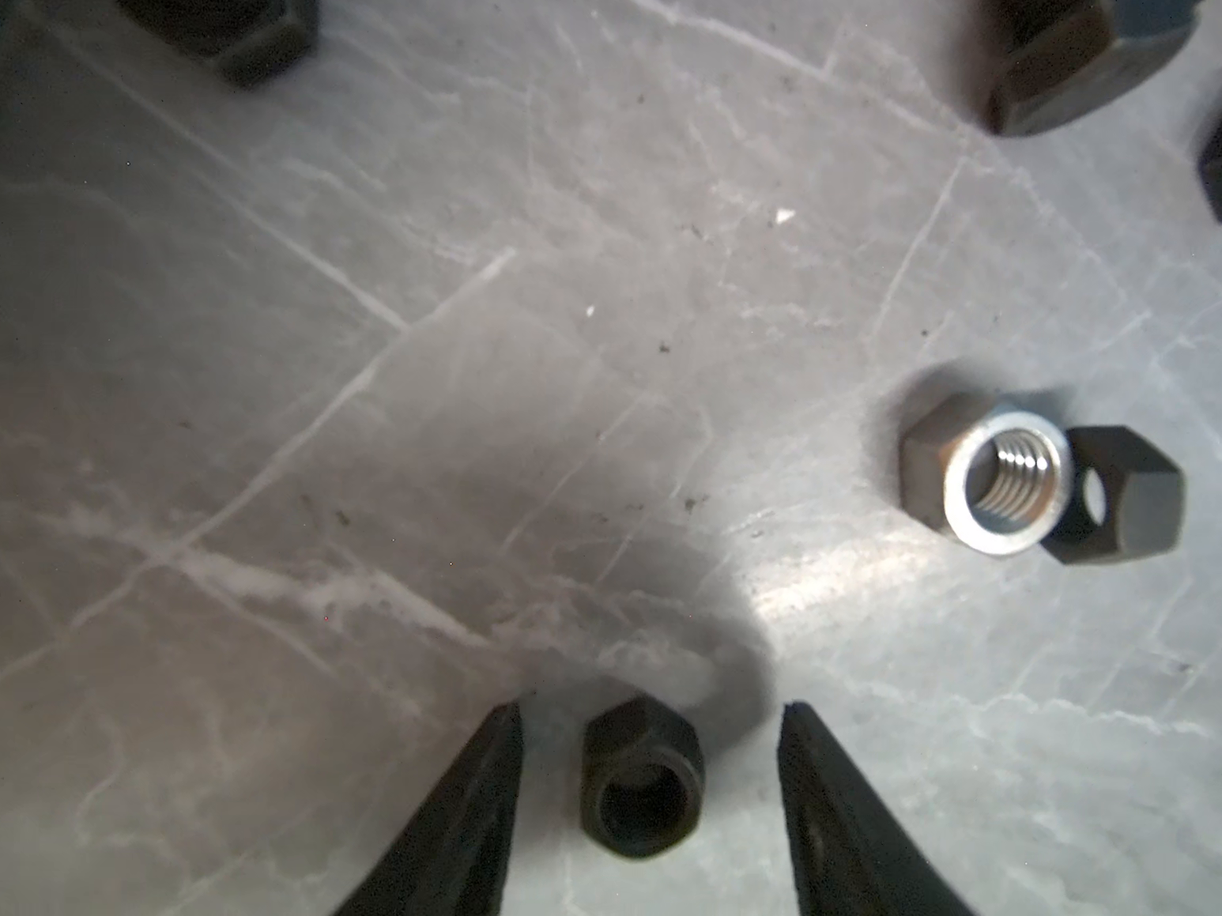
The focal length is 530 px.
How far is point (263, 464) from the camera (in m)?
0.086
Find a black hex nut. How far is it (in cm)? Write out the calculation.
Pixel: (1142, 479)
Opposite edges: (1106, 563), (1134, 432)
Apparent size = √((1134 - 1106)² + (563 - 432)²) = 134 px
Actual size ≈ 2.1 cm
Distance from the camera = focal length · actual size / apparent size = 530 · 2.1 / 134 = 8.3 cm
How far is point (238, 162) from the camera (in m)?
0.080
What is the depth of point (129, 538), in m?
0.086
